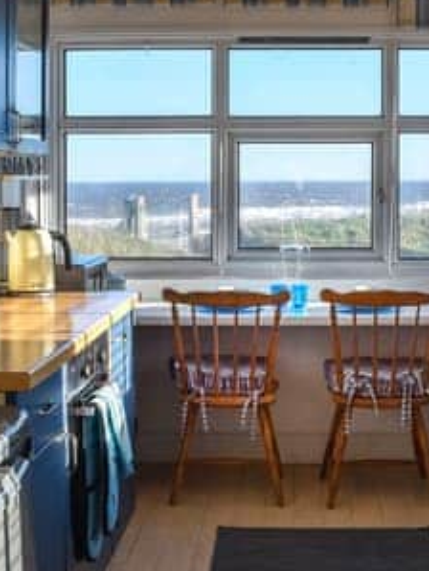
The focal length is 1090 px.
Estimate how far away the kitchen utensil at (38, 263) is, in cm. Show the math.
Opposite edges: (35, 224), (35, 293)
Real span ≈ 24.7 cm
Span in pixels = 293 − 224 = 69 px
Depth = focal length × real span / span in pixels = 1090 × 24.7 / 69 = 390.2 cm
